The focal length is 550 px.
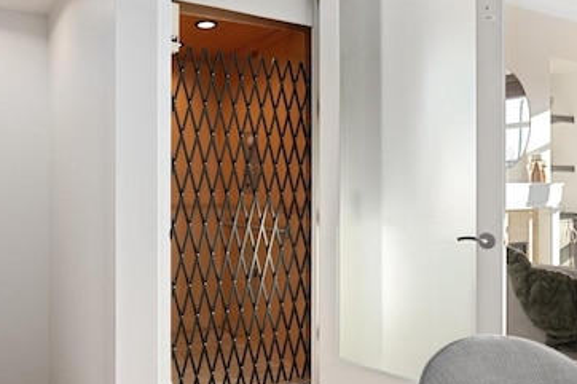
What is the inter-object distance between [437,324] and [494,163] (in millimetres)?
741

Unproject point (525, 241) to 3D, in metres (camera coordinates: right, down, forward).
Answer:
(1.93, 0.41, 4.91)

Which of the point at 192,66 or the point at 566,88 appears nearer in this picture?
the point at 192,66

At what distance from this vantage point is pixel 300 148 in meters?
3.03

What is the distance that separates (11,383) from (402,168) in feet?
8.19

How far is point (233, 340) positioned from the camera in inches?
116

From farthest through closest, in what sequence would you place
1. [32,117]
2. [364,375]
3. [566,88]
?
[566,88]
[32,117]
[364,375]

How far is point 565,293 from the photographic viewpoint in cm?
297

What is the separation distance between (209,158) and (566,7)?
3932 millimetres

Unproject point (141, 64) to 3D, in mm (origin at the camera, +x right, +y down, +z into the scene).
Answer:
(-588, -506, 2139)

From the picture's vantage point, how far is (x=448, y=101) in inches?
95.9

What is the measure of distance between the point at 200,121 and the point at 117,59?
0.75m

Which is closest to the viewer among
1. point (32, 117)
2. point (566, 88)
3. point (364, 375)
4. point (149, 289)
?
point (149, 289)

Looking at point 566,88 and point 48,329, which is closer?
point 48,329

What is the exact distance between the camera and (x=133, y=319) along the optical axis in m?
2.12

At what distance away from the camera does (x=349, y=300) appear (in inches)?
109

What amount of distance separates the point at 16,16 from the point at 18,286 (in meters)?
1.59

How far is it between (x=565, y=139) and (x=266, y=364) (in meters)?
4.49

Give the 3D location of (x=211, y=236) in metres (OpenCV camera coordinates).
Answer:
(-0.42, 0.24, 2.95)

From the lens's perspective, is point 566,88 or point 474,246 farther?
point 566,88

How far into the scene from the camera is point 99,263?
227 cm

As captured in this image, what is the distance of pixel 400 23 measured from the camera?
8.65 ft

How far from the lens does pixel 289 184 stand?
304 centimetres
